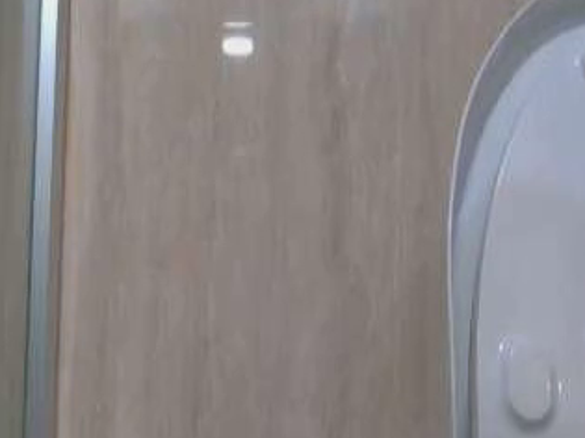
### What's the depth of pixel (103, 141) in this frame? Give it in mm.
Roughly 756 mm

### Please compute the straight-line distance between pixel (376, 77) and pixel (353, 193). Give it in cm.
Roughly 12.0 cm

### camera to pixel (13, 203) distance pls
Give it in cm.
Roughly 65.8 cm

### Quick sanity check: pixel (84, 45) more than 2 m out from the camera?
No

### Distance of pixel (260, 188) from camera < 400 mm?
No

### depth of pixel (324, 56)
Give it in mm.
Roughly 809 mm

